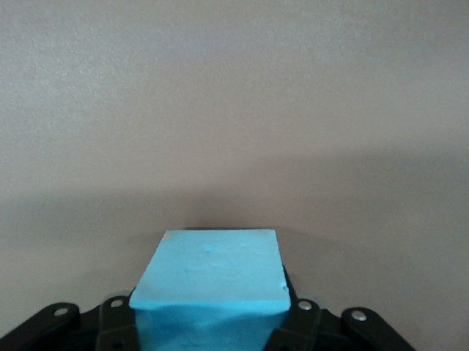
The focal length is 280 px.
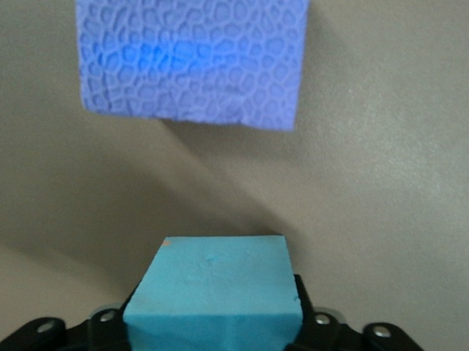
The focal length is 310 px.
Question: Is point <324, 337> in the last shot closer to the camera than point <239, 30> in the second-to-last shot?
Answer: Yep.

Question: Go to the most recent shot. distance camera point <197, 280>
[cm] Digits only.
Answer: 12

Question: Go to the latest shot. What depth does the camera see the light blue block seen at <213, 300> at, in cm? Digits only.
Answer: 11

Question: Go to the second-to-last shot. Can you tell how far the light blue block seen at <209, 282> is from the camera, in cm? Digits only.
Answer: 11

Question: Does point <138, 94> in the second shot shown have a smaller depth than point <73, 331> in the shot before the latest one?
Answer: Yep.

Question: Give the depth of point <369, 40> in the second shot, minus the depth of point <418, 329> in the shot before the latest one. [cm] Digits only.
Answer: -5

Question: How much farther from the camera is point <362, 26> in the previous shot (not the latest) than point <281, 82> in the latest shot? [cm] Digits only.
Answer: 7

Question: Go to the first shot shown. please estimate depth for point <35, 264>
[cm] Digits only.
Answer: 17

